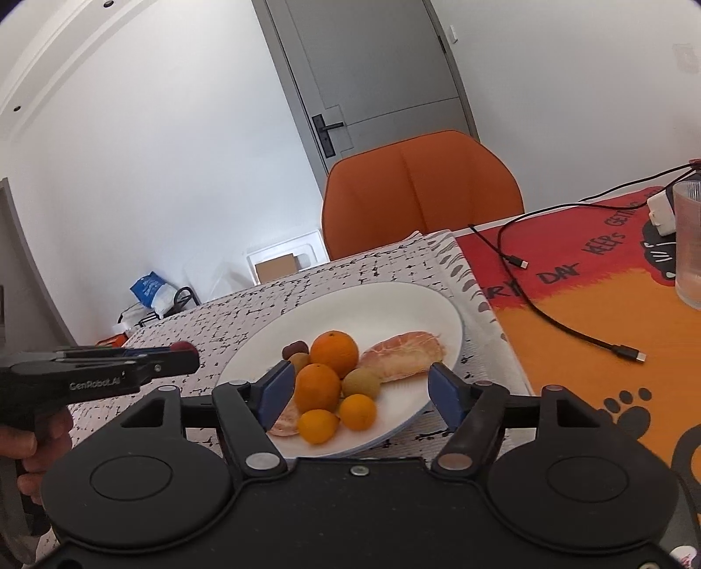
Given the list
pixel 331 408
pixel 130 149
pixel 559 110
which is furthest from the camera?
pixel 130 149

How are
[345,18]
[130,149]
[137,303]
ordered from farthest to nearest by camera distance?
[137,303] > [130,149] > [345,18]

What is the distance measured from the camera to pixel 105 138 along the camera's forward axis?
1.50m

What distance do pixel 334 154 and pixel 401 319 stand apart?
59.21 inches

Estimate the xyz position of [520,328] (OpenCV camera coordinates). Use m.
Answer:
(0.141, 0.034, 0.261)

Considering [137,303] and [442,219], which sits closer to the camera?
[442,219]

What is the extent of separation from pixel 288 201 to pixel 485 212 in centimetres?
124.6

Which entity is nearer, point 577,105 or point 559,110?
point 577,105

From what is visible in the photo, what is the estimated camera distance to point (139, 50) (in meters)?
1.27

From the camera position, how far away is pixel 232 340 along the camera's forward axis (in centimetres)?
40.3

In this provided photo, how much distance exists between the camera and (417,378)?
231 millimetres

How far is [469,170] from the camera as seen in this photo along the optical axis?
733 mm

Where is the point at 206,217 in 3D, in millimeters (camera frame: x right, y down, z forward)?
(-911, -427, 1759)

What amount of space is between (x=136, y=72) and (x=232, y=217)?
48.26 inches

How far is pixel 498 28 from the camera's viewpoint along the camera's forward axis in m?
0.80

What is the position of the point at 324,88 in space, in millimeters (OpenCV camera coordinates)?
(-182, -1033, 1448)

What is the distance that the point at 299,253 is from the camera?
1.82 meters

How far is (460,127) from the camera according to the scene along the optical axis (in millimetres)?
1515

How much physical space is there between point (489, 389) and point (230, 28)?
2.05 meters

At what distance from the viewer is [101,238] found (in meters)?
1.79

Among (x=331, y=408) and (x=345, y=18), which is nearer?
(x=331, y=408)

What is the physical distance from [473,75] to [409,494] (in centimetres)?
164.9

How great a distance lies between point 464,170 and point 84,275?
270.8cm
